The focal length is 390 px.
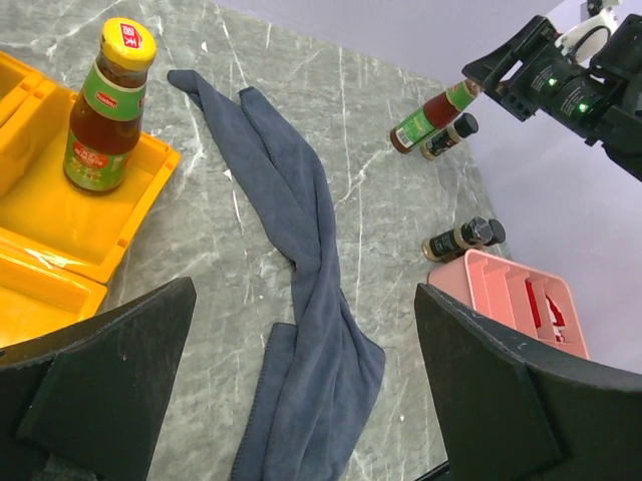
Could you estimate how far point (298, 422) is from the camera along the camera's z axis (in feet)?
1.337

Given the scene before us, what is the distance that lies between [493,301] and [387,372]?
0.235m

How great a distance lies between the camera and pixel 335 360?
0.458 metres

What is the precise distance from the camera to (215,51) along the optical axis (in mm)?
547

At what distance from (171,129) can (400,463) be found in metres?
0.492

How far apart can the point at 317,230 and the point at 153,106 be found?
0.248 meters

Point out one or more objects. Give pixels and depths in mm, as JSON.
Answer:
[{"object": "green-labelled sauce bottle", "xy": [425, 118], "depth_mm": 650}, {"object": "small dark-capped bottle", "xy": [448, 137], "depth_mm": 709}, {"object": "yellow-capped sauce bottle", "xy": [105, 105], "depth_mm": 280}]

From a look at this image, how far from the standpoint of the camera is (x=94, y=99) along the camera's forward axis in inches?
10.99

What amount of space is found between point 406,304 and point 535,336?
24.2 cm

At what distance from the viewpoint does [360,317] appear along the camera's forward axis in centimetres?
52.7

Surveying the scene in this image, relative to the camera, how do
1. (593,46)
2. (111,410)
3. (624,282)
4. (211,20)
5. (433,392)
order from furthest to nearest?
(624,282) > (211,20) > (593,46) > (433,392) > (111,410)

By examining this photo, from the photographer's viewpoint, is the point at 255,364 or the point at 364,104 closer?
the point at 255,364

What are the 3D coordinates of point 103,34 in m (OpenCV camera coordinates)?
(-0.135, -0.131, 0.244)

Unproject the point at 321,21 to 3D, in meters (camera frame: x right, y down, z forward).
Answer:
(0.003, -0.382, 0.672)

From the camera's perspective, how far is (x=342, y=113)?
65.9 cm

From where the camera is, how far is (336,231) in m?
0.556

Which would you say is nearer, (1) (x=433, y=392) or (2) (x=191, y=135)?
(1) (x=433, y=392)

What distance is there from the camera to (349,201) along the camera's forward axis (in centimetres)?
59.3
